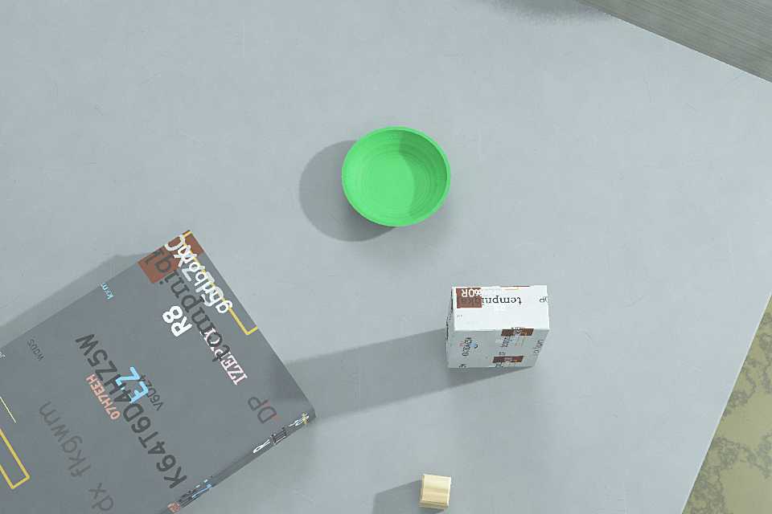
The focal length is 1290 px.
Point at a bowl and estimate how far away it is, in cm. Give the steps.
Location: (396, 176)
Endpoints: (342, 176), (450, 176)
Size in the image = 450 - 342 = 108 px
Physical size ≈ 8.5 cm
Depth = focal length × physical size / size in the image = 1290 × 8.5 / 108 = 101.5 cm
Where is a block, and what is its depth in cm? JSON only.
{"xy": [435, 491], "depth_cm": 92.3}
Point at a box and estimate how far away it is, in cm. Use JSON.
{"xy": [496, 326], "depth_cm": 88.7}
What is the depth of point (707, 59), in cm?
106.8
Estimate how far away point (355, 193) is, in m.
1.01
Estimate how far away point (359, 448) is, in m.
0.95
